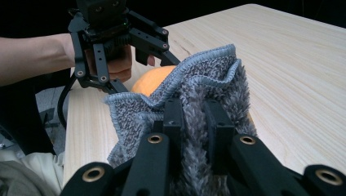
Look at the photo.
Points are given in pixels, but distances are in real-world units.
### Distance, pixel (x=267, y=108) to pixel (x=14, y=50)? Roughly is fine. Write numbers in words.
Thirty-eight centimetres.

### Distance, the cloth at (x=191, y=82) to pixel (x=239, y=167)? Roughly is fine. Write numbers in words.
Five centimetres.

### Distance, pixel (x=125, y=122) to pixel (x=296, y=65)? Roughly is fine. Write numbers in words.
Thirty-four centimetres.

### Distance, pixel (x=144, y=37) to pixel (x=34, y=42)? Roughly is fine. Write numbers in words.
Nineteen centimetres.

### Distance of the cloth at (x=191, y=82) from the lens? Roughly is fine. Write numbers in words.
Nine centimetres.

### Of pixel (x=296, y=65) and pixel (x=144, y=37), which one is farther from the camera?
Pixel (x=296, y=65).

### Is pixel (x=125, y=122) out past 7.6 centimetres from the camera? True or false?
True.

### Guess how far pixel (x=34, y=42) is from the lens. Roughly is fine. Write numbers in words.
Twenty-seven centimetres.

